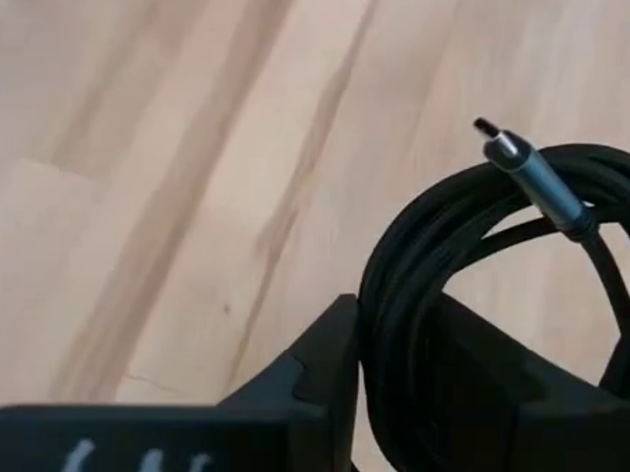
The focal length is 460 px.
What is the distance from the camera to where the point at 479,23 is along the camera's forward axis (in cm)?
27.2

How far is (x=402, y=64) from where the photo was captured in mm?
259

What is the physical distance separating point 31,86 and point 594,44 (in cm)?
32.4

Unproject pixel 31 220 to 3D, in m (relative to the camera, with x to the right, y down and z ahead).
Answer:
(-0.131, -0.007, 0.218)

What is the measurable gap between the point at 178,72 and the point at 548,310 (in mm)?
231

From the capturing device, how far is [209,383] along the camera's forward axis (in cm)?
20.7

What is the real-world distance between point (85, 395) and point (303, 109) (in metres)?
0.171

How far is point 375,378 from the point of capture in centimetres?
9.2

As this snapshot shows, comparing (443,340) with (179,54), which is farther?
(179,54)

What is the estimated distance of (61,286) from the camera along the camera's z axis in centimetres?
21.2

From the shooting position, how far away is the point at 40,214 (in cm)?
21.9

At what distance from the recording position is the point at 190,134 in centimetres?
23.6

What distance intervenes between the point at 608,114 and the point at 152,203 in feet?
0.870

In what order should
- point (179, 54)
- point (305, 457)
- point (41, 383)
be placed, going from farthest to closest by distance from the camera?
1. point (179, 54)
2. point (41, 383)
3. point (305, 457)

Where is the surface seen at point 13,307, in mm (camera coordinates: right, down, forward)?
(-133, 32, 208)

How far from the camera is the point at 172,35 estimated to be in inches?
9.83

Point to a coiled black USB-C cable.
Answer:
(530,279)

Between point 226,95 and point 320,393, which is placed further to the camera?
point 226,95
